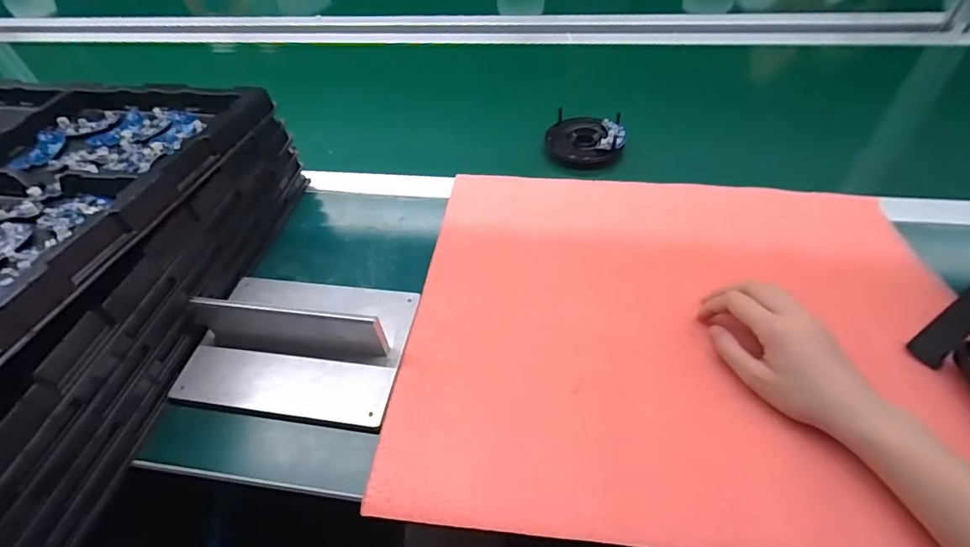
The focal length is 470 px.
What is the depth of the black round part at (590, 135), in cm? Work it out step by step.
Edge pixels: (544, 139), (626, 139)
Real span ≈ 11.1 cm
Span in the image = 626 − 544 = 82 px
Depth = focal length × real span ÷ span in the image = 470 × 11.1 ÷ 82 = 63.6 cm
